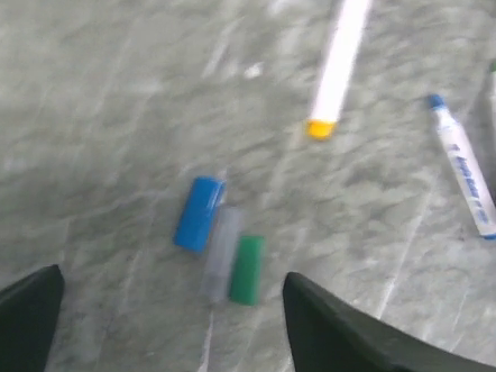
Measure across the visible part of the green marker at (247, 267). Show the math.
Physical size ≈ 3.0 cm
Opposite edges: (242, 304), (252, 236)
Apparent size = √((252 - 242)² + (304 - 236)²) = 69 px
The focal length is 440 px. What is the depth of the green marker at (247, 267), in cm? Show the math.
Distance = focal length × physical size / apparent size = 440 × 3.0 / 69 = 19.1 cm
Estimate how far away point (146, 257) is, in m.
0.18
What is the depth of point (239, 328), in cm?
20.8
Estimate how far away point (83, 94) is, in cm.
15.7
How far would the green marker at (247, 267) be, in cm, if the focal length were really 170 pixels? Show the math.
Distance = focal length × physical size / apparent size = 170 × 3.0 / 69 = 7.4 cm
